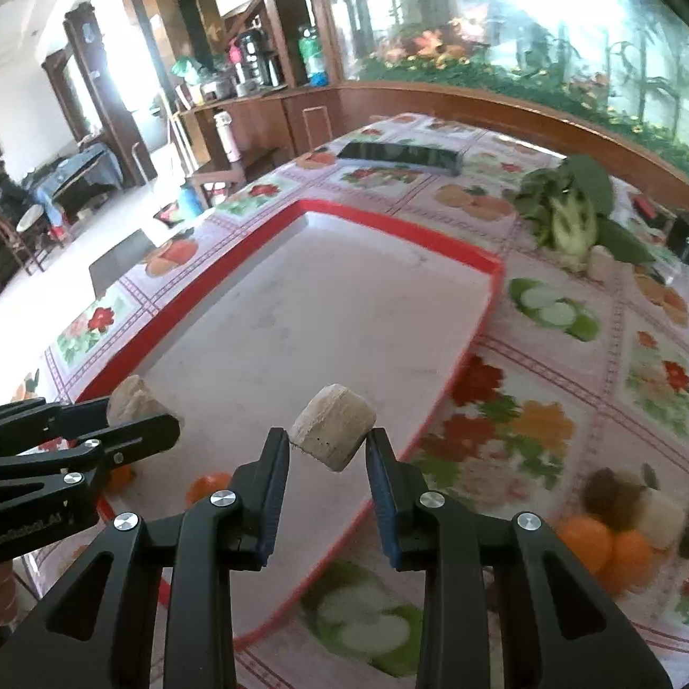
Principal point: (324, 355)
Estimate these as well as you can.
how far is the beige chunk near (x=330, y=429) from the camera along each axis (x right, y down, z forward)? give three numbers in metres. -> (0.003, 0.027, 0.113)
